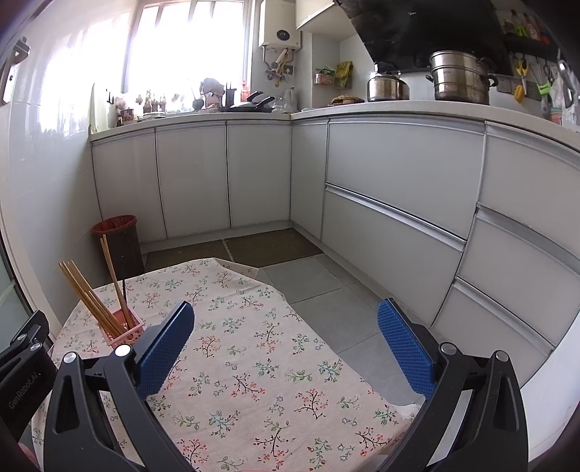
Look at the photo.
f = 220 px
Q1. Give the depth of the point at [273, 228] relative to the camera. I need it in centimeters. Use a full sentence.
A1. The camera depth at the point at [273, 228] is 150.4 cm.

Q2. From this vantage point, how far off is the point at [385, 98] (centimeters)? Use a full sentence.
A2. From where the picture was taken, the point at [385, 98] is about 83.3 cm away.

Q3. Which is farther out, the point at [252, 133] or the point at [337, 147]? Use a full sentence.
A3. Given the point at [252, 133] and the point at [337, 147], the farther one from the lens is the point at [252, 133].

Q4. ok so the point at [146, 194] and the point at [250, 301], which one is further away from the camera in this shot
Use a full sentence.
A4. From the camera's viewpoint, the farther of the point at [146, 194] and the point at [250, 301] is the point at [146, 194].

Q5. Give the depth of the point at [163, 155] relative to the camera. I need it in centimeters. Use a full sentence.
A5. From the viewpoint of this photo, the point at [163, 155] is 101.6 cm away.

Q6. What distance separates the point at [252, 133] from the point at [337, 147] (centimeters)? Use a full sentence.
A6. The distance of the point at [252, 133] from the point at [337, 147] is about 53.4 cm.

